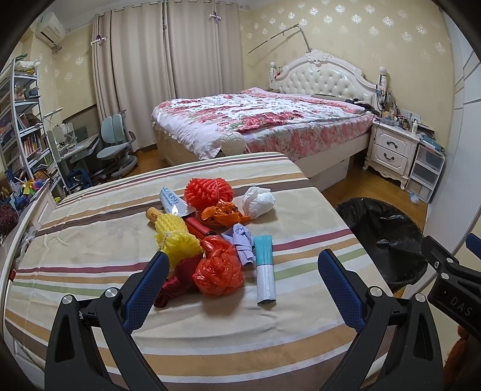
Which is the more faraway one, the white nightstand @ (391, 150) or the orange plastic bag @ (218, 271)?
the white nightstand
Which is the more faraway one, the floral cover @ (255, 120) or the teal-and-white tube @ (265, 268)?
the floral cover
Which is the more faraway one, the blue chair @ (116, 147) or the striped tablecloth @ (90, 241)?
the blue chair
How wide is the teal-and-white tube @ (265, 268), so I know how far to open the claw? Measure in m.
0.020 m
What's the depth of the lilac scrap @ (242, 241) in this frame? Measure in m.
0.222 m
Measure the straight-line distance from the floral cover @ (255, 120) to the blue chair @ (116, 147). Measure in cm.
195.7 cm
